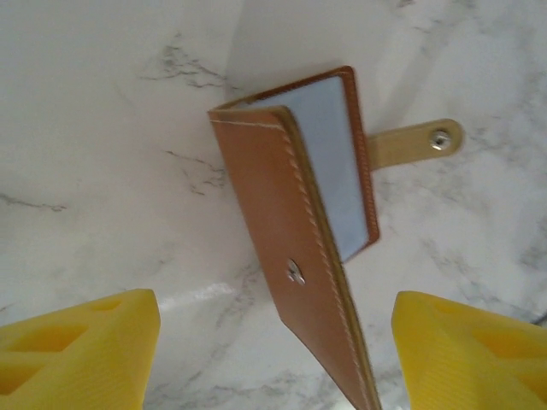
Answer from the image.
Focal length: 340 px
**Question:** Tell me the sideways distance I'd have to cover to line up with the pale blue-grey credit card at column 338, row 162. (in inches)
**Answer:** Right 1.2 inches.

